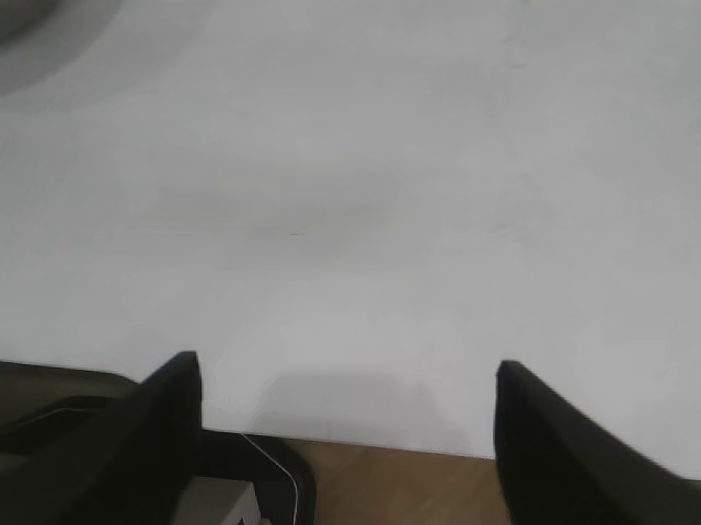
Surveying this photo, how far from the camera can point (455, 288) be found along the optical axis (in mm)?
294

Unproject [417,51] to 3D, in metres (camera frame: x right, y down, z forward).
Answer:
(0.039, -0.121, 0.344)

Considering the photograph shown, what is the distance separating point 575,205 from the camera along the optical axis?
0.310 metres

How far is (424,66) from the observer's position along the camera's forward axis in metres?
0.341

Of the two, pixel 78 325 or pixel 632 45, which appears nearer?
pixel 78 325

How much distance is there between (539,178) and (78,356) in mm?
261

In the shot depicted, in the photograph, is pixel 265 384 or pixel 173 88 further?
pixel 173 88

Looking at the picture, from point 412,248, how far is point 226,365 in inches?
4.47

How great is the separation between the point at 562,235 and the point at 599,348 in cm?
6.2

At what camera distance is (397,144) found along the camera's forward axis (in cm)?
32.3

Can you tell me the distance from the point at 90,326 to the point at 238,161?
0.117 metres

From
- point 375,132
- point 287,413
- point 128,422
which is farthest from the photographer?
point 375,132

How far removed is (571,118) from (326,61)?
0.148m

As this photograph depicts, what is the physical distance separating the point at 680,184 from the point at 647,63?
0.263 feet

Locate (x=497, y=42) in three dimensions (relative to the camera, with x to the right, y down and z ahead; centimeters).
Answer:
(8.8, -12.8, 34.6)

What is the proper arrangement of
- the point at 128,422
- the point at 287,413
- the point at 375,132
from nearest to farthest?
the point at 128,422 < the point at 287,413 < the point at 375,132

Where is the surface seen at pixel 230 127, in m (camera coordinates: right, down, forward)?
(-0.071, -0.072, 0.327)

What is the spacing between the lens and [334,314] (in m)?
0.289

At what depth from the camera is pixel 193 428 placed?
0.114 metres

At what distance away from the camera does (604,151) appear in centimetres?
32.1

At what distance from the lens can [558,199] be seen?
1.021ft

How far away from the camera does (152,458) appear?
95 millimetres
